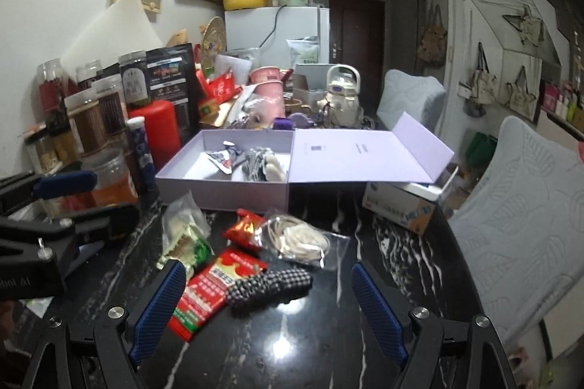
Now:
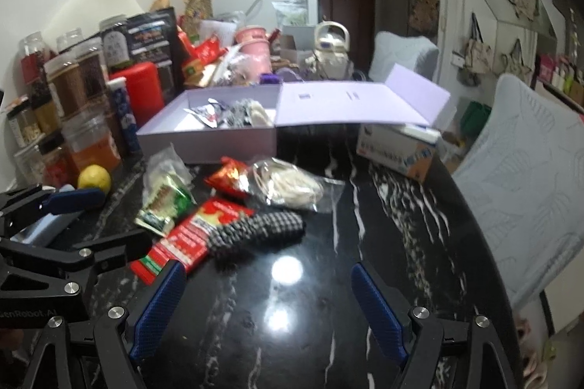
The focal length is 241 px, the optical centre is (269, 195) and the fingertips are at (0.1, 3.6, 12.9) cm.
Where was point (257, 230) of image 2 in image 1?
[270, 286]
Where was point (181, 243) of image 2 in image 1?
[201, 291]
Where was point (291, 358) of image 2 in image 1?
out of view
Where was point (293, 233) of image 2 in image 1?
[302, 287]
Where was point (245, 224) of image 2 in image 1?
[260, 280]
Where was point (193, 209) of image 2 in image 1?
[212, 259]
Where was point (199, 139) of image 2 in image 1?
[216, 188]
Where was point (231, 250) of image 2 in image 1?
[248, 302]
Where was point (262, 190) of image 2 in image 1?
[275, 244]
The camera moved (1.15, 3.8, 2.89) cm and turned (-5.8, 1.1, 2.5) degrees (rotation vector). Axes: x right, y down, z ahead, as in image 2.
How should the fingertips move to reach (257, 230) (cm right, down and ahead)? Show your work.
In image 1: (270, 286)
Lens distortion: too large to triangulate
Estimated depth ≈ 22.1 cm
Right of the camera = (x - centre x) * depth / focal length = (257 - 269) * 22.1 / 241 = -1.1 cm
Down from the camera = (y - centre y) * depth / focal length = (230 - 195) * 22.1 / 241 = 3.2 cm
From the fingertips = (right, down, depth) - fingertips = (-1.1, 3.2, 22.1) - (0.1, 3.6, 12.9) = (-1.2, -0.4, 9.2) cm
Between the fingers? no
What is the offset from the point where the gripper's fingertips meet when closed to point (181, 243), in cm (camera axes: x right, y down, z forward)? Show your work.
In image 1: (201, 291)
Lens distortion: too large to triangulate
Estimated depth ≈ 22.9 cm
Right of the camera ≈ -8.8 cm
Down from the camera ≈ 4.9 cm
From the fingertips = (right, down, depth) - fingertips = (-8.8, 4.9, 22.9) - (0.1, 3.6, 12.9) = (-8.9, 1.3, 10.0) cm
Between the fingers? no
